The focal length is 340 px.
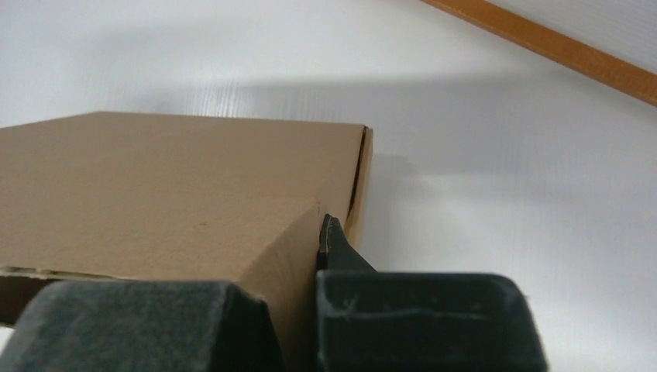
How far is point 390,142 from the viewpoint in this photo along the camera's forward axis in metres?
0.319

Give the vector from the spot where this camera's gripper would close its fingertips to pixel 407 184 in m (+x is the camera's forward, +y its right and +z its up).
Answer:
(0.164, 0.073, 0.018)

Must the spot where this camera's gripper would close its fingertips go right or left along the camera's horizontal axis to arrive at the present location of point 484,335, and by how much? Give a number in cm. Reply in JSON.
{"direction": "right", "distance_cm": 2.0}

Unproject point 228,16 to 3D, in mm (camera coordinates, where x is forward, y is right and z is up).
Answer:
(355, -113, 178)

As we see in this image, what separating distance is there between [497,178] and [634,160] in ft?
0.373

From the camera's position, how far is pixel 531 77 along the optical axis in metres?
0.305

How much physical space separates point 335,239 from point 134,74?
1.191ft

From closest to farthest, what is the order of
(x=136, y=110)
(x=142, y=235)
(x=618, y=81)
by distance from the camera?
1. (x=142, y=235)
2. (x=618, y=81)
3. (x=136, y=110)

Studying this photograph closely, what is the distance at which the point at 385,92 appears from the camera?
12.75 inches

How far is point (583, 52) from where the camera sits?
0.287 metres

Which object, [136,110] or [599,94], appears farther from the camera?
[136,110]

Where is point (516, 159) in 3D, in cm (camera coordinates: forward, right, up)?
(30.1, 16.4, 2.3)

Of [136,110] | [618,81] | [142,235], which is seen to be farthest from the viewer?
[136,110]

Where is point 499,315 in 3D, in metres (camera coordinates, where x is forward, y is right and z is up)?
(0.032, 0.016, -0.013)

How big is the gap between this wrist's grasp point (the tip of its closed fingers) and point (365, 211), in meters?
0.170

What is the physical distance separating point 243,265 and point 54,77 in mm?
456

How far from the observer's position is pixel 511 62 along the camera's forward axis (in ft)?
1.013

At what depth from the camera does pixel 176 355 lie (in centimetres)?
3.0

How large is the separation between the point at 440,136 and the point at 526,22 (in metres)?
0.124

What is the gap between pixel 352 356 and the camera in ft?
0.098

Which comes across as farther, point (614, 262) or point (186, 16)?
point (186, 16)

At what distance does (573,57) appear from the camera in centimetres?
28.7

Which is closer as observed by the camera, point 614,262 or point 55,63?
point 614,262

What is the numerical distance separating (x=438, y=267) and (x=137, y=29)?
1.329 ft

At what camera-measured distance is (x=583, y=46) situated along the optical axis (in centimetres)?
28.7

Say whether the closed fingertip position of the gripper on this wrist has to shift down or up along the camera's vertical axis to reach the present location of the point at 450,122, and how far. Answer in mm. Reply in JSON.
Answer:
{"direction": "up", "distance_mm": 76}

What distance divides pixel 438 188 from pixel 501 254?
0.079 metres
